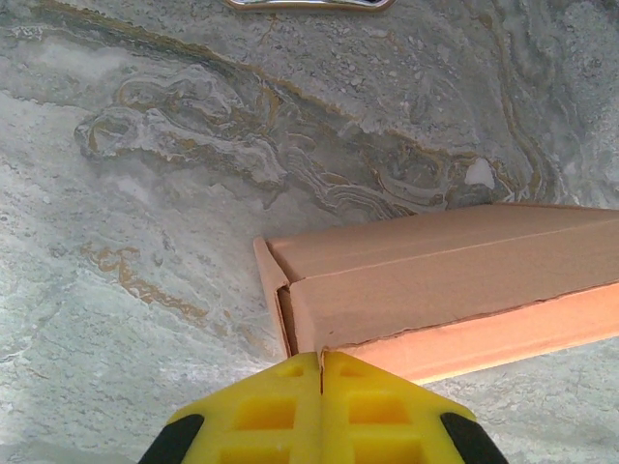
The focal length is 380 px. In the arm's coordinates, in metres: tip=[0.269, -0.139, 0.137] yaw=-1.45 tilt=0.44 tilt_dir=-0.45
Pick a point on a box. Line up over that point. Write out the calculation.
Box: at (437, 295)
Spot straight below the gripper: (265, 279)
Gap right in the image ≈ 0.038 m
Gap up in the image ≈ 0.016 m (measured parallel to the ground, though from here the point appears below the landing spot)
Image right, in the arm's axes = (cos(yaw), sin(yaw)) = (cos(-1.45), sin(-1.45)) = (0.121, -0.993)
Image up, in the arm's axes = (-sin(yaw), cos(yaw)) = (0.993, 0.121)
Move = gap right * image right + gap up * image up = 0.038 * (0.121, -0.993) + 0.016 * (0.993, 0.121) = (0.020, -0.036) m
New position = tip + move = (0.269, -0.139) + (0.020, -0.036) = (0.289, -0.175) m
Distance to move = sqrt(0.020^2 + (-0.036)^2) = 0.041 m
Lined up already (within 0.02 m)? 0.041 >= 0.02, so no
